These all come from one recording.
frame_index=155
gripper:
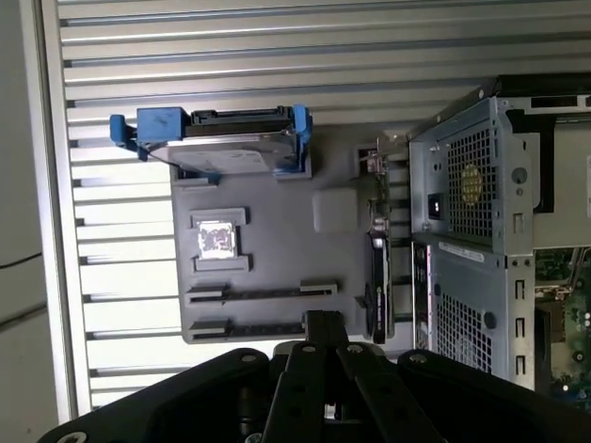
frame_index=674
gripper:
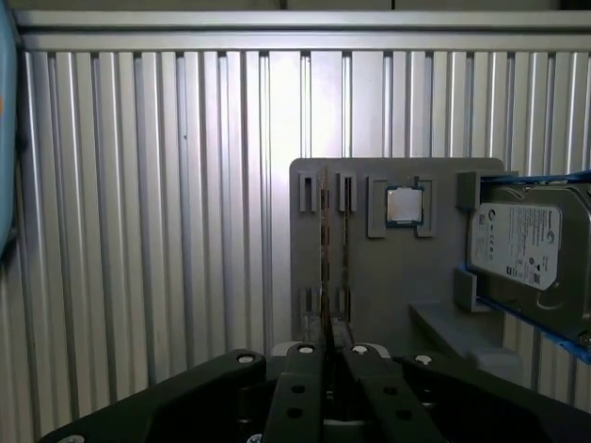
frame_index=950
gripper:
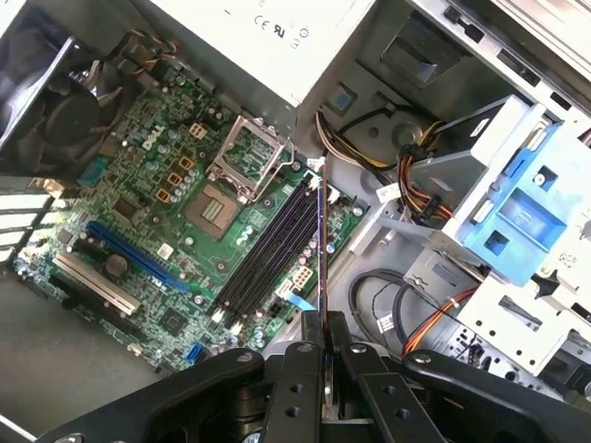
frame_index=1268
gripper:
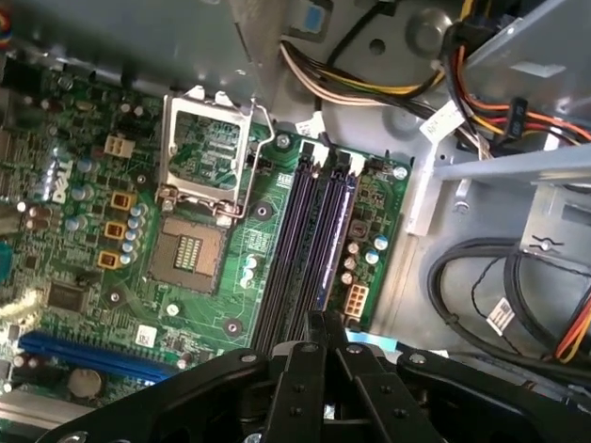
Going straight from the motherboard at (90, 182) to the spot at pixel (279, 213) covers 11.5 cm.
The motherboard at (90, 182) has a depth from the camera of 22.1 cm.
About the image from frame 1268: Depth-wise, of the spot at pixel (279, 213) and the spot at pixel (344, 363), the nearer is the spot at pixel (344, 363).
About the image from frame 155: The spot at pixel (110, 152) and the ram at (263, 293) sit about 20.9 cm from each other.
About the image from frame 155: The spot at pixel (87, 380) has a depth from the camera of 38.0 cm.
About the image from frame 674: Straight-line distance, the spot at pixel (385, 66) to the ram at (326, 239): 17.3 cm.
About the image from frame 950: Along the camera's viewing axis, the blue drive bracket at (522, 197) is 20.2 cm out.
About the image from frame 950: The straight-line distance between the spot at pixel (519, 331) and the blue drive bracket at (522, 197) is 7.8 cm.
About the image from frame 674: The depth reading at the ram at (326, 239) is 35.3 cm.
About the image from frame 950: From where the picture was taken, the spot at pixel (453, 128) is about 27.0 cm away.
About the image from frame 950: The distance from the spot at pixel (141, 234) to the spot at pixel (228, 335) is 12.6 cm.
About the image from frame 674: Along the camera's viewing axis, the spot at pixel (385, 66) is 35.1 cm out.
